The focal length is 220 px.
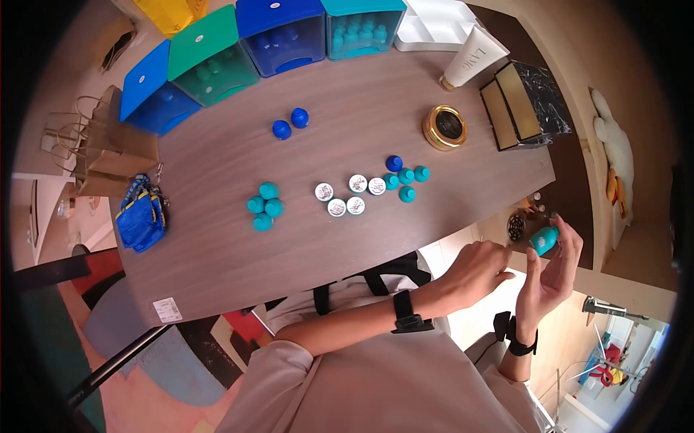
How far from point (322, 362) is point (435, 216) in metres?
0.30

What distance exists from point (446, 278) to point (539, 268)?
5.25 inches

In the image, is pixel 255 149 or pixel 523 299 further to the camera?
pixel 255 149

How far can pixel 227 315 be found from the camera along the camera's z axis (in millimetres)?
837

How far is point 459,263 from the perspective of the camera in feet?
0.94

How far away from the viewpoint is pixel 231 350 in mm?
634

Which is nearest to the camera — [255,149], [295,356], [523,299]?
[523,299]

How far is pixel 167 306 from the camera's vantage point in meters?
0.31

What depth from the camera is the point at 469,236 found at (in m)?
1.05

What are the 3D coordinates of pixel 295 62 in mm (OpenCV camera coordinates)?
(-89, -262, 305)

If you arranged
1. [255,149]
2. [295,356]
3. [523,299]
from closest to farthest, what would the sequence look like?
[523,299], [295,356], [255,149]

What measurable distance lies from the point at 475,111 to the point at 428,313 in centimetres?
36.2

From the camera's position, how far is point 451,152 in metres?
0.34

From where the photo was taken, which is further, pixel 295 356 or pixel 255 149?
pixel 255 149

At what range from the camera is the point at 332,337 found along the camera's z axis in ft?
0.92

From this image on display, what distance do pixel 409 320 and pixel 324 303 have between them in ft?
0.56

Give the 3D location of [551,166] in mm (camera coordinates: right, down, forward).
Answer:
(486, -119, 352)

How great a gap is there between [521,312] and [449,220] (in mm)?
197

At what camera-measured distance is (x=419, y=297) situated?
27.5cm

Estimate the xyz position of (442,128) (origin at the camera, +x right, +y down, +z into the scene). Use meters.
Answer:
(0.147, -0.135, 0.302)

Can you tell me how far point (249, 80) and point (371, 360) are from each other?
507 mm

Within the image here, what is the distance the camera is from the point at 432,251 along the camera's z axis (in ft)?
3.58
